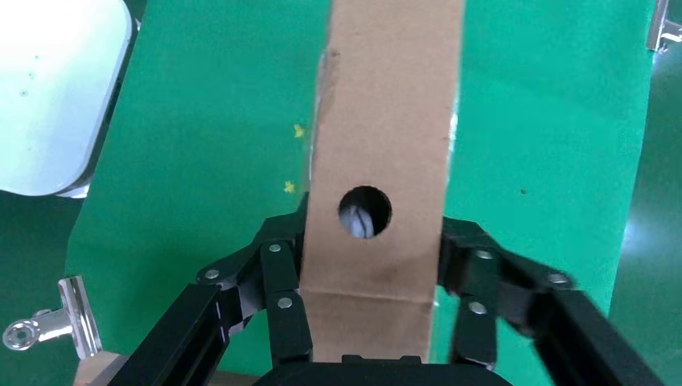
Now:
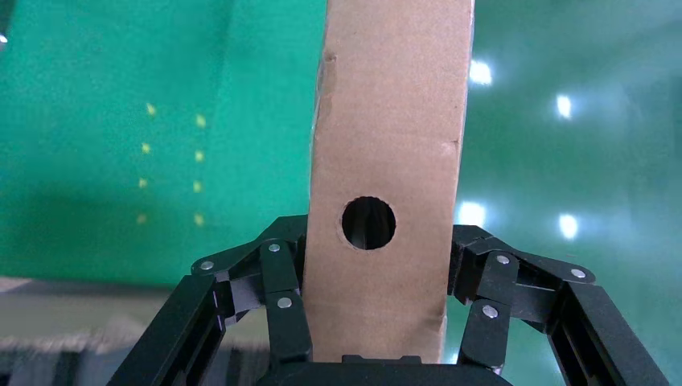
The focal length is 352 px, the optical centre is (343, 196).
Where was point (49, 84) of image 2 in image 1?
[170, 112]
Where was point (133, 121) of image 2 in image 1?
[266, 163]
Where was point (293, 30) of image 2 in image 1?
[492, 27]
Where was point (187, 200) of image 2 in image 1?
hidden
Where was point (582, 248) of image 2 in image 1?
out of view
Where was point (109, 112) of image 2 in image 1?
[237, 150]
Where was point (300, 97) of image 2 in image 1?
[495, 130]
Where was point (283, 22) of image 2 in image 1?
[478, 16]
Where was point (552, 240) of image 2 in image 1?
out of view
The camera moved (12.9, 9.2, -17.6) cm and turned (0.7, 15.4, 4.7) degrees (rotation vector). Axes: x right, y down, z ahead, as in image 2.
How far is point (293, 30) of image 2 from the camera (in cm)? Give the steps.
Match in image 1: (492, 27)
Lens distortion: small
Without the rotation = (492, 27) rotated by (-0.7, -15.4, -4.7) degrees = (376, 36)
Shift in x = 376 - 293 = 83 px
Pixels from centre = 376 - 343 = 33 px
Depth = (focal length * move right - pixels from centre * move ahead) / shift = (352 * 12.9 - 33 * (-17.6)) / 83 = (4540.8 - (-580.8)) / 83 = 5121.6 / 83 = 61.7 cm
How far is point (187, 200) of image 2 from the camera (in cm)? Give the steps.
Match in image 1: hidden, so can't triangulate
Estimated depth ≈ 52.7 cm
